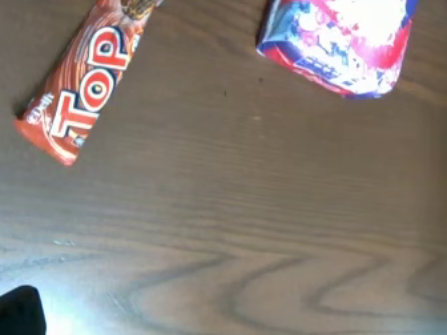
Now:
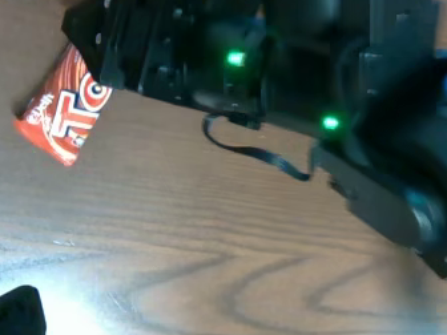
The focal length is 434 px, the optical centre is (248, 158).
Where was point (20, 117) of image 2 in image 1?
[20, 117]
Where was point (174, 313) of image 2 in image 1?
[174, 313]
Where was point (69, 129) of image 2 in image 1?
[69, 129]
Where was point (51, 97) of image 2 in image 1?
[51, 97]
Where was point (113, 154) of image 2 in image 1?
[113, 155]
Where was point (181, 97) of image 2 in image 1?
moved
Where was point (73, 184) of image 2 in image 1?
[73, 184]
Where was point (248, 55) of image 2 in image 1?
moved
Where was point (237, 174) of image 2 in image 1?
[237, 175]
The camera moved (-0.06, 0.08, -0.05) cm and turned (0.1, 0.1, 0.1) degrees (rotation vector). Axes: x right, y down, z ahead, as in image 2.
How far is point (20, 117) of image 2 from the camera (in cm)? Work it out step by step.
Match in image 1: (20, 117)
Lens distortion: small
Without the rotation = (20, 117) rotated by (-0.1, -0.1, -0.1) degrees = (19, 118)
Parallax in x = 19 - 20 = -1 px, too small to triangulate
Depth by eye: about 29.6 cm
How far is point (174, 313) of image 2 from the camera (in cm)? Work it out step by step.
Match in image 1: (174, 313)
Lens distortion: small
Without the rotation = (174, 313) rotated by (-0.1, -0.1, -0.1) degrees = (173, 314)
Parallax in x = 173 - 174 = -1 px, too small to triangulate
Depth by eye: about 37.1 cm
